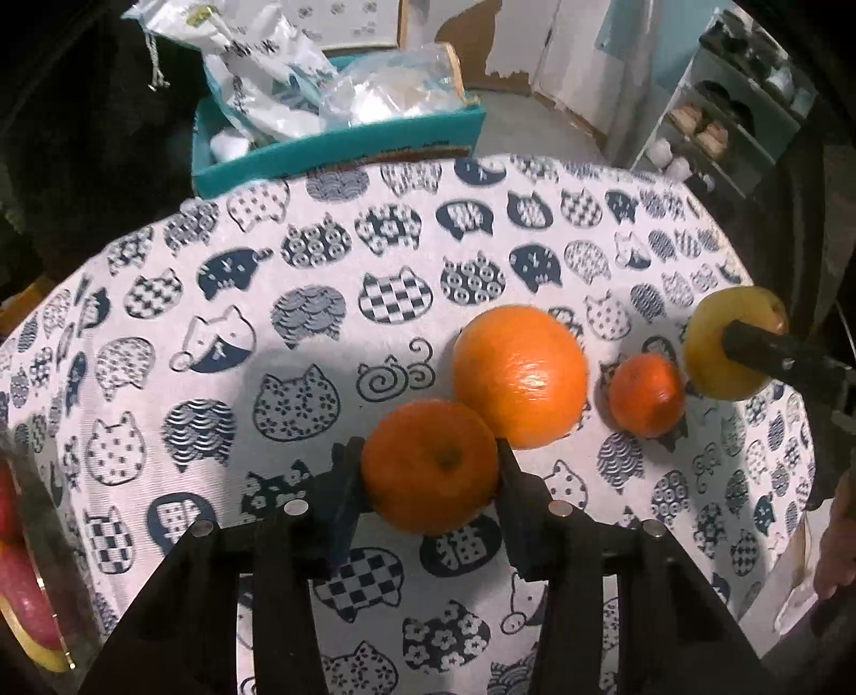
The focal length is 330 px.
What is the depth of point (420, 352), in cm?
17.2
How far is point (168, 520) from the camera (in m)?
0.102
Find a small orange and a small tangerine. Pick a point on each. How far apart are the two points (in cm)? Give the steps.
Small orange: at (432, 466), depth ≈ 8.8 cm
Small tangerine: at (646, 393), depth ≈ 14.5 cm
Gap across the image ≈ 11.5 cm
Depth gap = 14.5 - 8.8 = 5.7 cm
Distance = √(gap across the image² + depth gap²) = √(11.5² + 5.7²) = 12.8 cm
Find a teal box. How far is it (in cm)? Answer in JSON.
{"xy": [343, 143], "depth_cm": 28.2}
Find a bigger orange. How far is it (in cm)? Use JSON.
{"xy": [520, 375], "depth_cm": 11.6}
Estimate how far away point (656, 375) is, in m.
0.145
